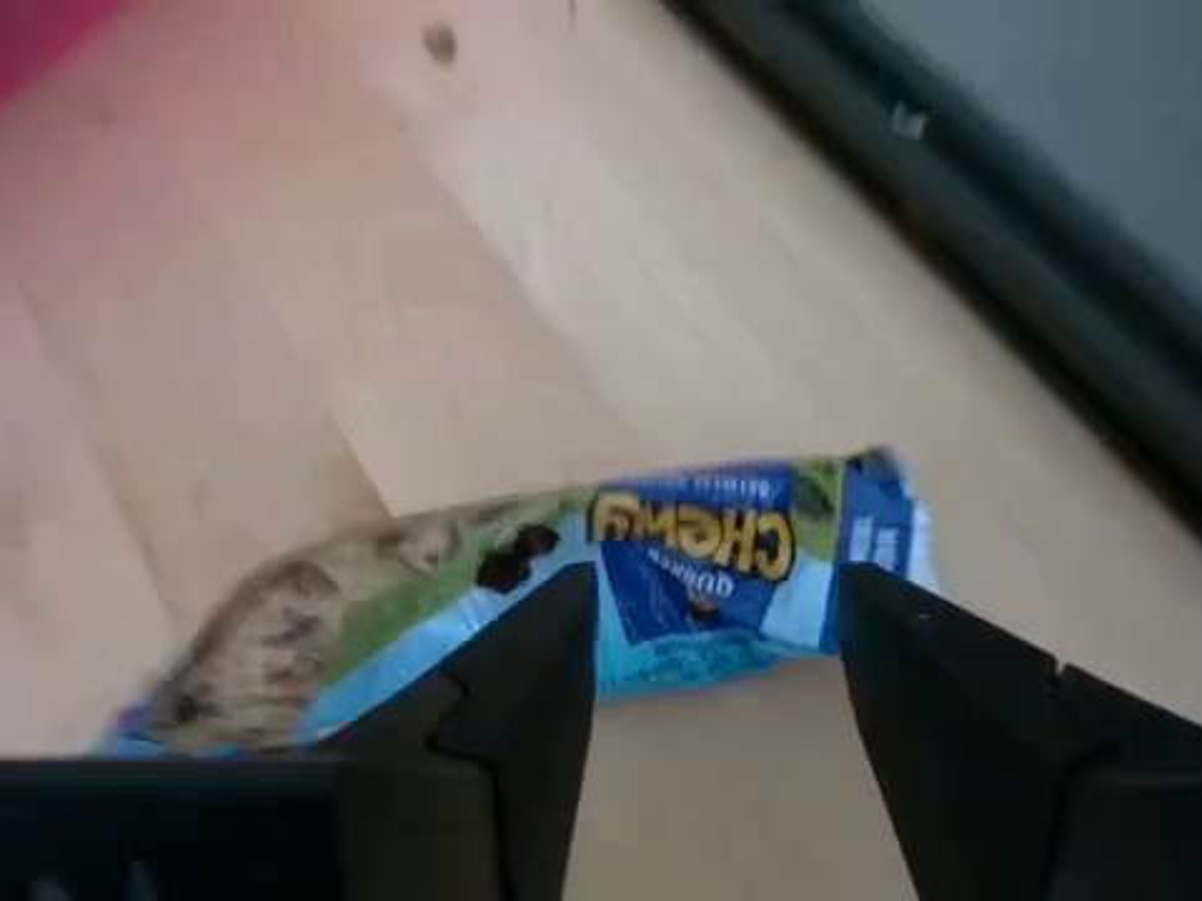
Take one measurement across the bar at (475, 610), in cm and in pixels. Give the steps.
Actual span ≈ 11.9 cm
Endpoints: (185, 656), (925, 540)
Span in pixels = √((925 − 185)² + (656 − 540)²) = 749 px
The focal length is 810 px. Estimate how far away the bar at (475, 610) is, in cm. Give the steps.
Depth = focal length × actual span / span in pixels = 810 × 11.9 / 749 = 12.9 cm
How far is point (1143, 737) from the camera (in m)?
0.06
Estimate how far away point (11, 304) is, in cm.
19.2
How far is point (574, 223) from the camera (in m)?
0.17
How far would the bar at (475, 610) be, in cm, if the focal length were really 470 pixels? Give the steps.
Depth = focal length × actual span / span in pixels = 470 × 11.9 / 749 = 7.5 cm
